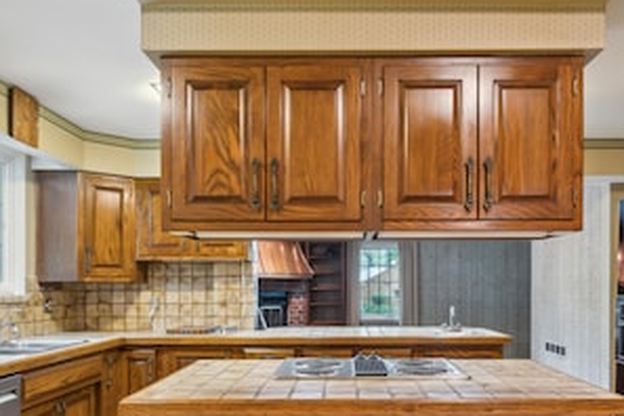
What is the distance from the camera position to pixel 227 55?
2.66m

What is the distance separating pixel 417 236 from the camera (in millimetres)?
2768

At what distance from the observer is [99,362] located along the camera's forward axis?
449 centimetres

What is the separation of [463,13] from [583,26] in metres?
0.44

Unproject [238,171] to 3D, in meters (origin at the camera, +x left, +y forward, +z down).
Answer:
(0.27, 2.65, -0.13)

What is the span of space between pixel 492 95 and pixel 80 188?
3339 mm

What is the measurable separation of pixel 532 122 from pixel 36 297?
3688mm

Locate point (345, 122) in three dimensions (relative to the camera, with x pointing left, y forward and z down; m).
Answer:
(-0.13, 2.62, -0.31)

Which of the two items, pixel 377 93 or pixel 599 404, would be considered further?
pixel 377 93

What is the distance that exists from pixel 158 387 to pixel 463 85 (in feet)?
5.10

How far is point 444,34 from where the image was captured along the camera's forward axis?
257 cm

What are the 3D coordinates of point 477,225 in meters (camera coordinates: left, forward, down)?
(-0.63, 2.59, 0.07)

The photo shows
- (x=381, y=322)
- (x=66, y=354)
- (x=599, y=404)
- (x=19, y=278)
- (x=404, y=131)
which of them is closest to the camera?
(x=599, y=404)

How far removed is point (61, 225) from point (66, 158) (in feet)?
1.54

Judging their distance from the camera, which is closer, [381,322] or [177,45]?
[177,45]

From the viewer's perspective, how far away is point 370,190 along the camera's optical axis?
261 cm

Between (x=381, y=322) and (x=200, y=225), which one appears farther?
(x=381, y=322)

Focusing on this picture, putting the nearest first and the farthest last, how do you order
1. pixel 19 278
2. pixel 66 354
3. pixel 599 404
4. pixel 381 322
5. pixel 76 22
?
pixel 599 404, pixel 76 22, pixel 66 354, pixel 19 278, pixel 381 322

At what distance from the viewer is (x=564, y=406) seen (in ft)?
6.79

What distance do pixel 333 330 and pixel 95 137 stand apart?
89.5 inches

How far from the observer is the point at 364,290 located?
25.2 ft

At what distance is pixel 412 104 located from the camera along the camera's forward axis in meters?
2.62

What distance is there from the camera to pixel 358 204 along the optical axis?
2.61m
